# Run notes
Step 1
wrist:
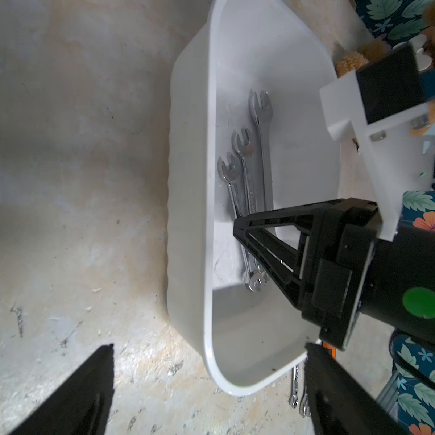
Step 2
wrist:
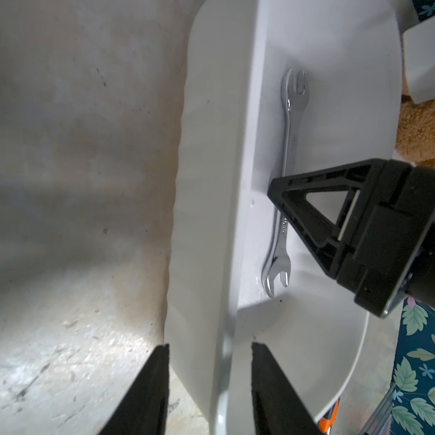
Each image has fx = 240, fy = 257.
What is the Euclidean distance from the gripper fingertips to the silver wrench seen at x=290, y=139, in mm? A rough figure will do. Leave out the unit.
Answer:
156
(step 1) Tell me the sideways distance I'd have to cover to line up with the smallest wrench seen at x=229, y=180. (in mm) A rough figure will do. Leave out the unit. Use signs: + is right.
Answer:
10
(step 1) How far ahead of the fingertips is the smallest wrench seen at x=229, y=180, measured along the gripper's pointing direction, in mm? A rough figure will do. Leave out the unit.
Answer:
149
